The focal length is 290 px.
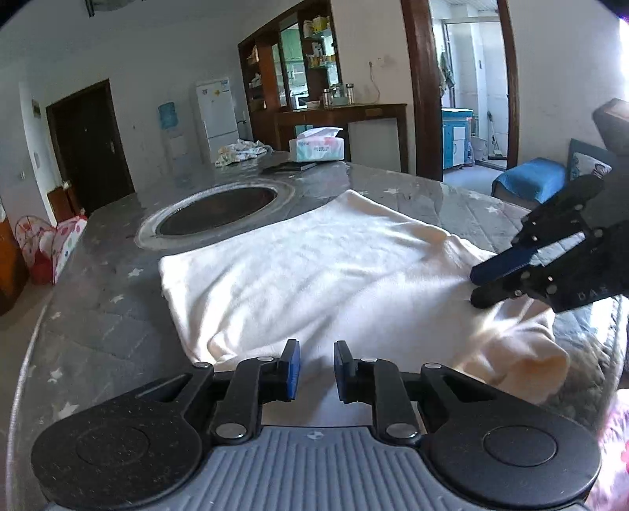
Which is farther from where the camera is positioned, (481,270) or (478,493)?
(481,270)

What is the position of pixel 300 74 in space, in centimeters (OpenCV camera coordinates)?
(-23.3, -290.1, 348.2)

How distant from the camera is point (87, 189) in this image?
3.186 meters

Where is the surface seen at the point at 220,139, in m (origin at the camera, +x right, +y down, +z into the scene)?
(-1.340, -1.907, 3.612)

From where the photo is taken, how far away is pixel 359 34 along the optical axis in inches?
73.61

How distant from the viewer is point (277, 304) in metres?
0.237

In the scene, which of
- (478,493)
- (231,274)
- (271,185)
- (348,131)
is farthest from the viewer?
(348,131)

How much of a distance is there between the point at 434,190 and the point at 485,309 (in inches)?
12.49

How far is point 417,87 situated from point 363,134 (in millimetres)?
791

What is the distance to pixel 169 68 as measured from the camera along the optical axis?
9.913 feet

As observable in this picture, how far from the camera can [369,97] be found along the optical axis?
86.22 inches

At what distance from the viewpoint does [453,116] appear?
7.901 ft

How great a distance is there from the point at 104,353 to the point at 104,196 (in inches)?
178.54

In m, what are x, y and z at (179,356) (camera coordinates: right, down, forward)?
(-0.108, 0.064, 0.206)

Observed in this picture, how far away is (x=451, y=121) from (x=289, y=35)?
252.1 cm

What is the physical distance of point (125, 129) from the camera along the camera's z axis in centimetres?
314.2

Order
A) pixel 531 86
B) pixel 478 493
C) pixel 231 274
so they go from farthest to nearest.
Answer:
pixel 531 86 > pixel 231 274 > pixel 478 493

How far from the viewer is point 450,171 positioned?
281.7cm

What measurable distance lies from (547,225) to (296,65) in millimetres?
4365

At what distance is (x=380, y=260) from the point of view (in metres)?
0.275

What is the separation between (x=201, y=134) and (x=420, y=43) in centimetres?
316.7

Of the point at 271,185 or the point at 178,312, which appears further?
the point at 271,185
